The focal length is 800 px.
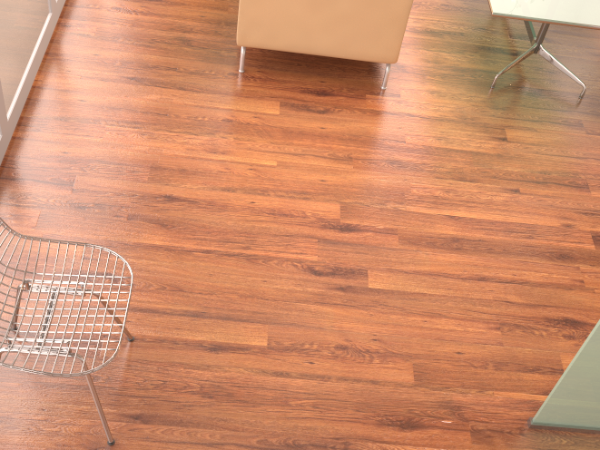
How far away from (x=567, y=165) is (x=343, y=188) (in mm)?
1237

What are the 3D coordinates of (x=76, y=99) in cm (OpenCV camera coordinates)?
(-112, -63, 404)

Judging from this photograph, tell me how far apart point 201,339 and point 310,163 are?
3.91ft

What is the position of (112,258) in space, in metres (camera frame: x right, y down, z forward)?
(-0.79, 0.14, 3.34)

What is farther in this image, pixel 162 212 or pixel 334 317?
pixel 162 212

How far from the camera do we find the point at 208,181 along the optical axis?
12.3 ft

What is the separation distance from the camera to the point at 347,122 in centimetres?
419

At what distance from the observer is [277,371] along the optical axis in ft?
10.0

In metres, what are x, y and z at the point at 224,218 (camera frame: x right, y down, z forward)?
(-0.34, -0.03, 3.60)

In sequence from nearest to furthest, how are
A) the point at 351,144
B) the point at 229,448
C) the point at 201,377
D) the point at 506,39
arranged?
1. the point at 229,448
2. the point at 201,377
3. the point at 351,144
4. the point at 506,39

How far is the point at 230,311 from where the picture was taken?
3.23 m

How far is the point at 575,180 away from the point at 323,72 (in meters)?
1.46

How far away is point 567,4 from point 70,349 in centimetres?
310

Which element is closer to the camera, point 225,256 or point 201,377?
point 201,377

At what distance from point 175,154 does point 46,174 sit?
23.7 inches

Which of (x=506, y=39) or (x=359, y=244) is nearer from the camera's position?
(x=359, y=244)

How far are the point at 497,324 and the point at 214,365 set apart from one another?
121 centimetres

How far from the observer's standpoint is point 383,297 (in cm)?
339

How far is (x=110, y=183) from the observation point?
365 cm

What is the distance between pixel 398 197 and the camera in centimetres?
384

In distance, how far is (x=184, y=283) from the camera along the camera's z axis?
130 inches

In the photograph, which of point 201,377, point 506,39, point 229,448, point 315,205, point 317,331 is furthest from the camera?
point 506,39

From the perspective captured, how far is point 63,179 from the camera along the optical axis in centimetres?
363
